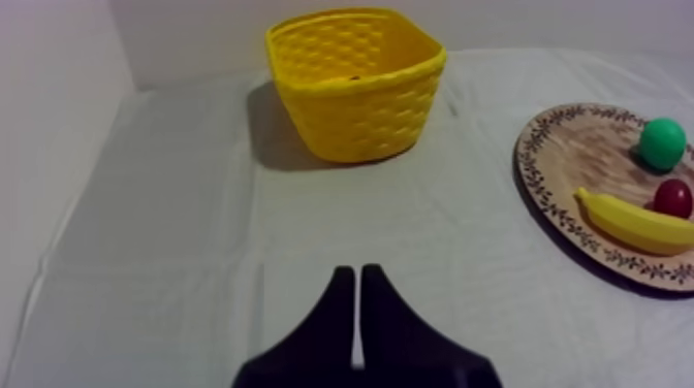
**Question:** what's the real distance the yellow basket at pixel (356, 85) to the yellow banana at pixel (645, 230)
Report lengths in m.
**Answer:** 0.32

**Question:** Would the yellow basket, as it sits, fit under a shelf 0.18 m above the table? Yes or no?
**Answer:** Yes.

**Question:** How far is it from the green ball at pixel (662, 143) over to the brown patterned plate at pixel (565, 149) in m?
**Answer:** 0.13

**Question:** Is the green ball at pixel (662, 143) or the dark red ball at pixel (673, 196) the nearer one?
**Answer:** dark red ball

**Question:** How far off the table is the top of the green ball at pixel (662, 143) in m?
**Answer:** 0.06

